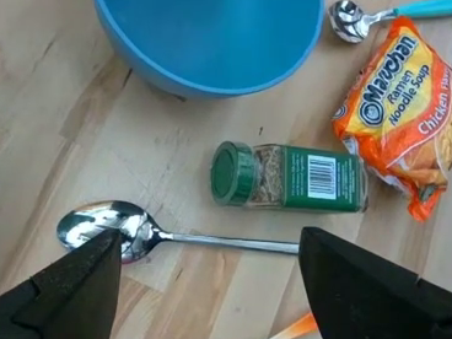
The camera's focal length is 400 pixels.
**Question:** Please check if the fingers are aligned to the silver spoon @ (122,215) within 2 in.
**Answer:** Nope.

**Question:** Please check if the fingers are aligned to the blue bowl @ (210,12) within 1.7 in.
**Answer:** Nope.

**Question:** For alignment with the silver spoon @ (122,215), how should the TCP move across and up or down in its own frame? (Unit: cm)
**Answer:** It's 4.6 cm left and 6.0 cm down.

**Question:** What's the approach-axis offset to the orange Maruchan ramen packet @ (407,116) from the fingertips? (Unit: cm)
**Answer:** 20.9 cm or so.

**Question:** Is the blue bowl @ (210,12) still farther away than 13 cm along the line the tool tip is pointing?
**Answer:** Yep.

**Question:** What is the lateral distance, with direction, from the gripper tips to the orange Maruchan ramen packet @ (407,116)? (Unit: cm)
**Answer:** Roughly 16.9 cm right.

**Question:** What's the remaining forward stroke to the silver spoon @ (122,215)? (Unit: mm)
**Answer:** Close to 141 mm.

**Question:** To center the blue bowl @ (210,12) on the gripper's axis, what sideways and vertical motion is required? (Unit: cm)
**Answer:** Move 1.5 cm right and 6.8 cm up.

